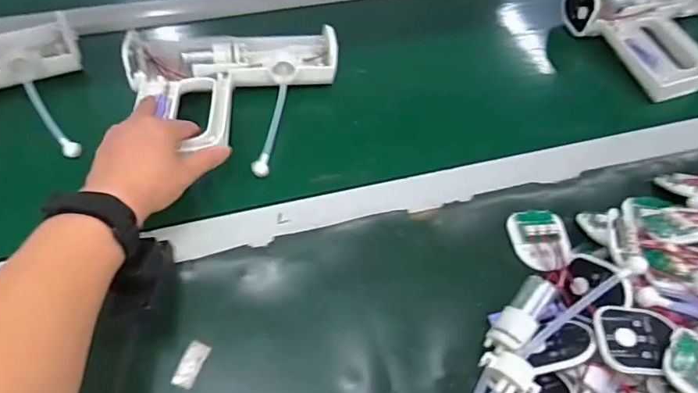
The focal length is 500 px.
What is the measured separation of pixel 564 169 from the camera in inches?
19.74

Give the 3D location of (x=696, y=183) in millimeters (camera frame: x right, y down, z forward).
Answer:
(326, -10, 491)

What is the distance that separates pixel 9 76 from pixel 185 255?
0.953ft

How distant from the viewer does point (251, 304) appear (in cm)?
39.2

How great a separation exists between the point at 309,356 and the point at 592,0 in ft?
1.753

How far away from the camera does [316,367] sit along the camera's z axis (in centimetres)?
36.6

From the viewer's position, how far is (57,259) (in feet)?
0.884

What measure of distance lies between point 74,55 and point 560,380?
1.851 ft

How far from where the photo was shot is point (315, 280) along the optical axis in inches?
15.88

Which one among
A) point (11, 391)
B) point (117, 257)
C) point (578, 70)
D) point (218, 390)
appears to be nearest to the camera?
point (11, 391)

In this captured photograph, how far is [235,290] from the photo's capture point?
15.68 inches

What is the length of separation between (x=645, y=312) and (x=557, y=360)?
74mm

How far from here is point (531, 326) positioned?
0.366 metres

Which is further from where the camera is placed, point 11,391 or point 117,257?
point 117,257

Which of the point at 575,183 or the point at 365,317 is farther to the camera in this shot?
the point at 575,183

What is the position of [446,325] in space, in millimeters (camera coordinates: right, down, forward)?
(78, 105, 404)

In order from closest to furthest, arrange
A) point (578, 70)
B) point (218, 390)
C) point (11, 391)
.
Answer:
point (11, 391), point (218, 390), point (578, 70)

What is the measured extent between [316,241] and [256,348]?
0.100 meters

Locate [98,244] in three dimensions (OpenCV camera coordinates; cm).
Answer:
(-15.5, 3.0, 30.4)

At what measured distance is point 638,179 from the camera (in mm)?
528

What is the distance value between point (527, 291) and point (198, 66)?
0.387 m

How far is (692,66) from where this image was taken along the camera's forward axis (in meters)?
0.595
